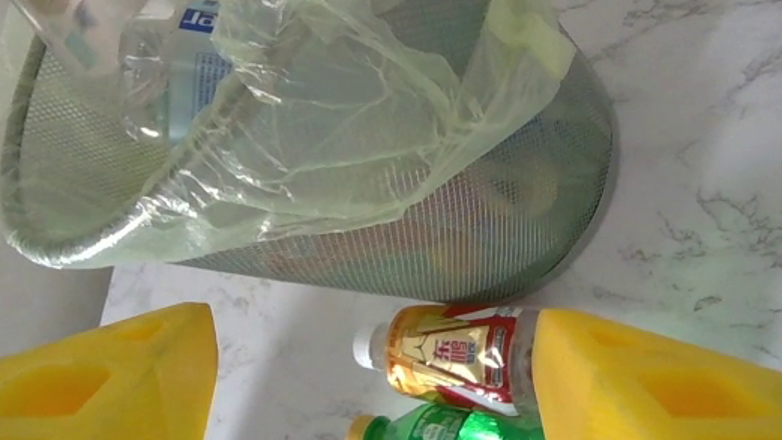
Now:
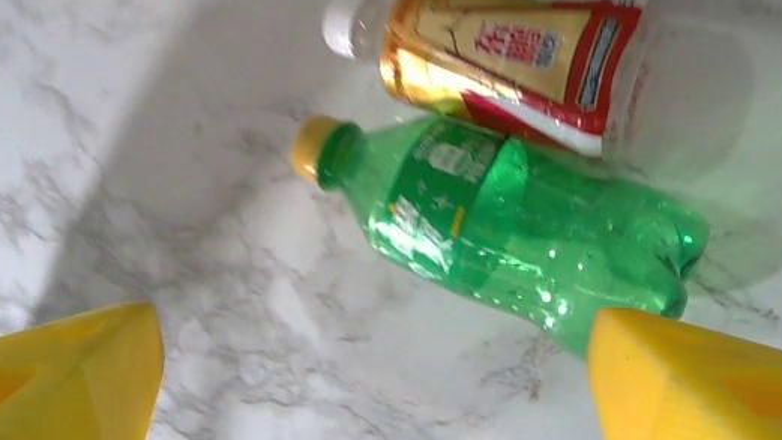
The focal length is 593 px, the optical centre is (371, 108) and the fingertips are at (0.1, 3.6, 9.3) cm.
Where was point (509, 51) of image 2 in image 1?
[452, 356]
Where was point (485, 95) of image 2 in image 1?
[447, 386]
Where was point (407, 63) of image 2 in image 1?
[401, 372]
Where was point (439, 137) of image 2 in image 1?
[428, 419]
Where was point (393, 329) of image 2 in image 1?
out of view
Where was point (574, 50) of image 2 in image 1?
[484, 350]
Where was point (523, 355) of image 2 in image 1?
out of view
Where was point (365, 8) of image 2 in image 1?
[374, 337]
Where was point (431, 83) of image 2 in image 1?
[417, 382]
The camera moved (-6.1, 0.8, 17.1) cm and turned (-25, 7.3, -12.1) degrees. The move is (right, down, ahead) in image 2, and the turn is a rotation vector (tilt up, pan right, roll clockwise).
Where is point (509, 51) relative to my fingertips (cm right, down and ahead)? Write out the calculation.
Same point in image 1: (452, 356)
Lens distortion: small
Without the rotation = (452, 356) rotated by (25, -7.3, 12.1) degrees = (349, 88)
Parallax in x = 349 - 509 = -160 px
Pixels from centre = 349 - 371 = -22 px
Depth = (focal length × move right - pixels from centre × move ahead) / parallax = (593 × (-6.1) - (-22) × 17.1) / (-160) = (-3617.3 - (-376.2)) / (-160) = -3241.1 / (-160) = 20.3 cm
Right of the camera = (x - centre x) × depth / focal length = (509 - 371) × 20.3 / 593 = 4.7 cm
Down from the camera = (y - centre y) × depth / focal length = (51 - 108) × 20.3 / 593 = -2.0 cm
Offset = (right, down, depth) - fingertips = (4.7, -2.0, 20.3) - (0.1, 3.6, 9.3) = (4.6, -5.6, 11.0) cm
If I closed now, would that point be between the fingertips? no
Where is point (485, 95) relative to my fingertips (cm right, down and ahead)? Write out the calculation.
Same point in image 1: (447, 386)
Lens distortion: small
Without the rotation = (447, 386) rotated by (25, -7.3, 12.1) degrees = (339, 111)
Parallax in x = 339 - 485 = -146 px
Pixels from centre = 339 - 371 = -32 px
Depth = (focal length × move right - pixels from centre × move ahead) / parallax = (593 × (-6.1) - (-32) × 17.1) / (-146) = (-3617.3 - (-547.2)) / (-146) = -3070.1 / (-146) = 21.0 cm
Right of the camera = (x - centre x) × depth / focal length = (485 - 371) × 21.0 / 593 = 4.0 cm
Down from the camera = (y - centre y) × depth / focal length = (95 - 108) × 21.0 / 593 = -0.5 cm
Offset = (right, down, depth) - fingertips = (4.0, -0.5, 21.0) - (0.1, 3.6, 9.3) = (3.9, -4.1, 11.7) cm
If I closed now, would that point be between the fingertips? no
